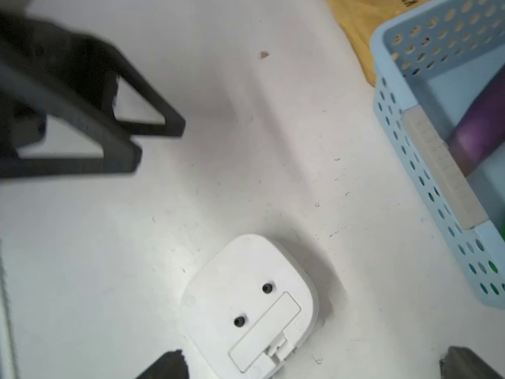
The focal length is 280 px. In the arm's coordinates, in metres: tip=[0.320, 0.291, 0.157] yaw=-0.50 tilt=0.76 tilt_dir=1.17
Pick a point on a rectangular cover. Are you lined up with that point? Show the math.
Rectangular cover: at (264, 331)
Spot straight below the gripper: (306, 320)
Error right in the picture: about -0.029 m
Error up in the picture: about -0.007 m
Picture right, in the arm's axes = (cos(yaw), sin(yaw)) = (cos(-0.50), sin(-0.50)) = (0.878, -0.479)
Picture up, in the arm's axes = (-sin(yaw), cos(yaw)) = (0.479, 0.878)
Move = error right * picture right + error up * picture up = -0.029 * (0.878, -0.479) + (-0.007) * (0.479, 0.878) = (-0.029, 0.008) m
Goal = tip + move = (0.320, 0.291) + (-0.029, 0.008) = (0.291, 0.299) m
Length of the move = sqrt((-0.029)^2 + 0.008^2) = 0.030 m
Lined up (within 0.02 m)? 0.030 >= 0.02, so no
